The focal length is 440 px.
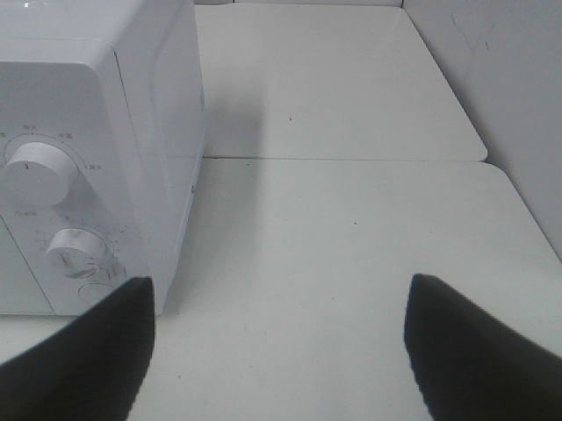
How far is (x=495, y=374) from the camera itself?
0.078 meters

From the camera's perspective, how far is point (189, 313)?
419 mm

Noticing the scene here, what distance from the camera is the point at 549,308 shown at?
0.434 m

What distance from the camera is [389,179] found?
22.74 inches

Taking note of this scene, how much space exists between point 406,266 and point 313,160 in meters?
0.203

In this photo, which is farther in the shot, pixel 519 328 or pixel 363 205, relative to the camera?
pixel 363 205

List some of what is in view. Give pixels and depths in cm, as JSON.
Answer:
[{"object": "grey wall", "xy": [501, 79], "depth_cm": 60.1}]

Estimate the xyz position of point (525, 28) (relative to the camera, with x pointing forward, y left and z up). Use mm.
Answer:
(546, -302, 203)

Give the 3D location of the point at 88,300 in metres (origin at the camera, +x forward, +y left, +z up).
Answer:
(0.378, 0.164, -0.092)

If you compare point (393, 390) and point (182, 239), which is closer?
point (393, 390)

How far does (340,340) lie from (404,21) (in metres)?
0.837

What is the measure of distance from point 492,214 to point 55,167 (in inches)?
18.67

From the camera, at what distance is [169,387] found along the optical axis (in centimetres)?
36.6

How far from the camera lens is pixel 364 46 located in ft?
2.944

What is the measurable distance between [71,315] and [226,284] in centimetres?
14.2

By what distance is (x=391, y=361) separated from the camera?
38.7 cm

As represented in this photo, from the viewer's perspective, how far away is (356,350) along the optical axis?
39.4 centimetres

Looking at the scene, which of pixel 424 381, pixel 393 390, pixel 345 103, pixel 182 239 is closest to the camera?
pixel 424 381
